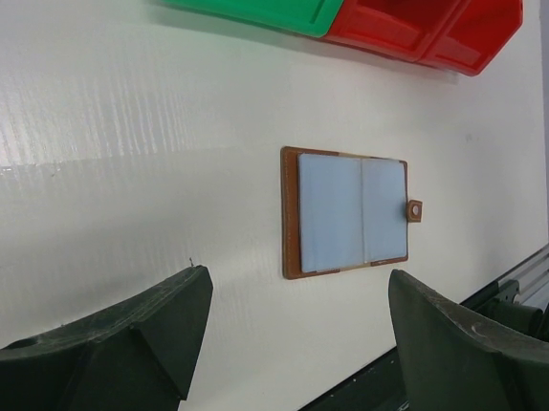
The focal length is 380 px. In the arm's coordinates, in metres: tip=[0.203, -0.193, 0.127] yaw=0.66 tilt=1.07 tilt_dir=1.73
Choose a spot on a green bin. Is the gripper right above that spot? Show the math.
Green bin: at (302, 16)
Spot straight below the gripper: (184, 255)
Offset right in the image ≈ 0.068 m
Offset up in the image ≈ 0.163 m
Image right, in the arm's axes = (cos(yaw), sin(yaw)) = (cos(0.66), sin(0.66)) = (0.790, 0.613)
Image up, in the arm's axes = (-sin(yaw), cos(yaw)) = (-0.613, 0.790)
Move = offset right × image right + offset up × image up = 0.068 × (0.790, 0.613) + 0.163 × (-0.613, 0.790) = (-0.046, 0.170) m
Target = tip + move = (0.203, -0.193) + (-0.046, 0.170) = (0.157, -0.023) m
Length of the move = √((-0.046)² + 0.170²) = 0.176 m
Lined up (within 0.02 m)? 0.176 ≥ 0.02, so no
